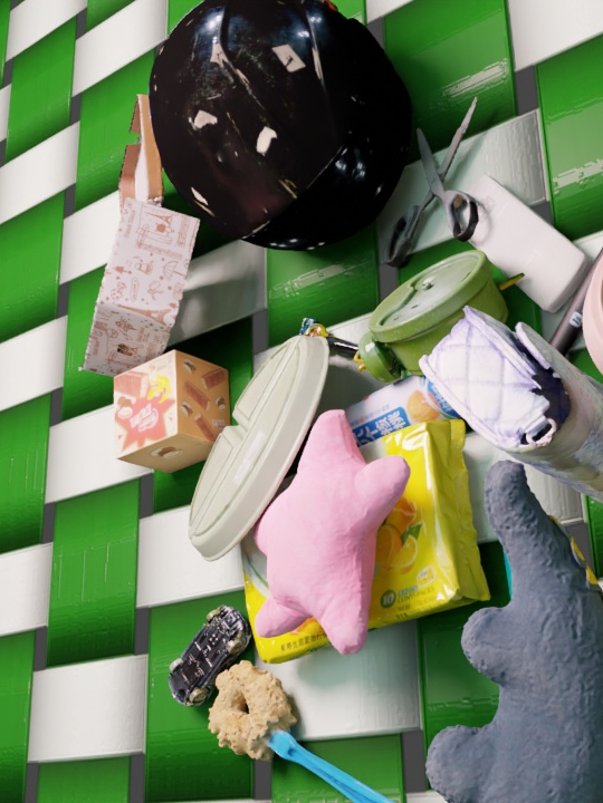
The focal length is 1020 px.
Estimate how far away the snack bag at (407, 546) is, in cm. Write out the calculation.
Endpoints: (244, 579), (472, 509)
Physical size ≈ 20.6 cm
Apparent size = √((472 - 244)² + (579 - 509)²) = 239 px
Depth = focal length · physical size / apparent size = 1020 · 20.6 / 239 = 87.9 cm
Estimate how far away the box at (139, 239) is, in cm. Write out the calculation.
Endpoints: (146, 95), (90, 373)
Physical size ≈ 30.3 cm
Apparent size = √((146 - 90)² + (373 - 95)²) = 284 px
Depth = focal length · physical size / apparent size = 1020 · 30.3 / 284 = 108.8 cm
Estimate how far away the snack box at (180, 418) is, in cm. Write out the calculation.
Endpoints: (172, 350), (172, 472)
Physical size ≈ 12.7 cm
Apparent size = 472 - 350 = 122 px
Depth = focal length · physical size / apparent size = 1020 · 12.7 / 122 = 106.2 cm
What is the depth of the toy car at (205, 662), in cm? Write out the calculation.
Endpoints: (241, 612), (175, 700)
Physical size ≈ 10.5 cm
Apparent size = √((241 - 175)² + (700 - 612)²) = 110 px
Depth = focal length · physical size / apparent size = 1020 · 10.5 / 110 = 97.4 cm
